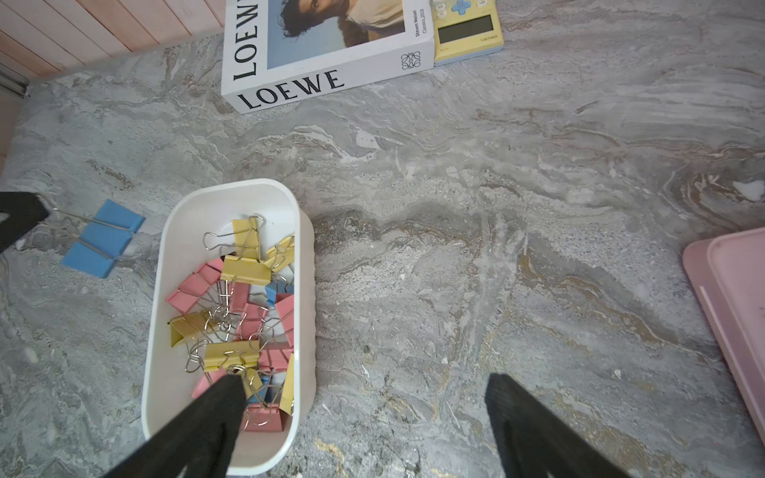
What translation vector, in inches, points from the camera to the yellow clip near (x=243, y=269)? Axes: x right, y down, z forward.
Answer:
(-5.4, 1.4, 11.7)
